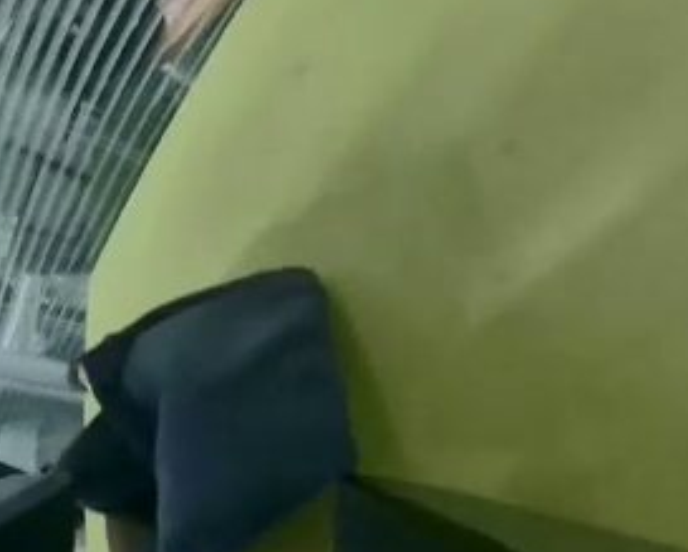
Camera-to-surface at (69, 94) range?
337 mm
How far away does the surface at (467, 3) sit from the point where this was shot?
170 mm
How far would I have to move to get from the surface at (280, 253) to the surface at (472, 263) in a straight line?
107 mm
